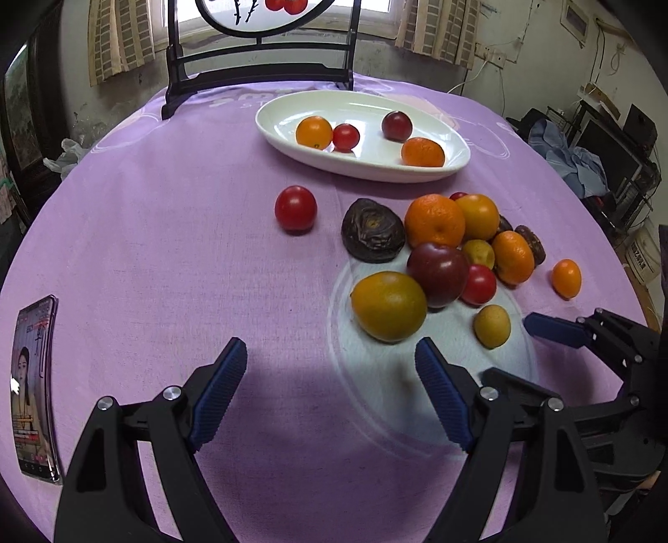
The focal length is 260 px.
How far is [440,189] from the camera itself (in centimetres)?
24.2

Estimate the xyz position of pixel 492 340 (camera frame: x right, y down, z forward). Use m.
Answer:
(0.103, 0.041, 0.135)

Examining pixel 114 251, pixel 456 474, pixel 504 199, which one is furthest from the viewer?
pixel 504 199

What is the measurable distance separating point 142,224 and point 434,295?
233 mm

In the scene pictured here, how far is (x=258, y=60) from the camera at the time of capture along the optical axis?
75.0 cm

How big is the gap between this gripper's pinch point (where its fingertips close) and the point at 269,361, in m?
0.035

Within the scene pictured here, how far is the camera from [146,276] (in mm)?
150

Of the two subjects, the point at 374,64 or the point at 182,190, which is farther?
the point at 374,64

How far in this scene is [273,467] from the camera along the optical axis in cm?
9.8

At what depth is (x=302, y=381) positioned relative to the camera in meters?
0.127

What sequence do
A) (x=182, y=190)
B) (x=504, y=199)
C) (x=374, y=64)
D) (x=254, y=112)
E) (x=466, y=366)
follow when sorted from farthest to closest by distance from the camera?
(x=374, y=64), (x=254, y=112), (x=504, y=199), (x=182, y=190), (x=466, y=366)

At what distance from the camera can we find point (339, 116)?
31.2 cm

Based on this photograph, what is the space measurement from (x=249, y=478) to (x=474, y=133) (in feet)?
1.762

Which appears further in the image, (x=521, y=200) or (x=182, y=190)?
(x=521, y=200)

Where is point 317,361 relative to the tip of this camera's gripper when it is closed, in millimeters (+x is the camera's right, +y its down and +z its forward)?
(-7, 12, 3)

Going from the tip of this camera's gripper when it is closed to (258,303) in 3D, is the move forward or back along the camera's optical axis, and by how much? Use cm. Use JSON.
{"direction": "forward", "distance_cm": 2.0}

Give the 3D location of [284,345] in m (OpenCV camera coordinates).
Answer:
(-0.025, 0.039, 0.137)

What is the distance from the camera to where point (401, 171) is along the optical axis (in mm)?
189

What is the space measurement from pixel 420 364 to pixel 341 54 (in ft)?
3.801

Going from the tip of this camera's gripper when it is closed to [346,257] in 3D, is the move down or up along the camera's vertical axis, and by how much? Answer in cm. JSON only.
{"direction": "up", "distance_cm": 4.7}

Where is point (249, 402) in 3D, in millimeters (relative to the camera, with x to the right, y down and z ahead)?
(-42, 66, 117)

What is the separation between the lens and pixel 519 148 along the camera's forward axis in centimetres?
36.8

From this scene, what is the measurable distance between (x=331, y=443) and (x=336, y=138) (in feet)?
0.845

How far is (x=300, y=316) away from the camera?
0.148 meters

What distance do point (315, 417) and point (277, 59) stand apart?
1.171m

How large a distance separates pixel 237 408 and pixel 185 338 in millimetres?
52

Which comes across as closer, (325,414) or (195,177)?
(325,414)
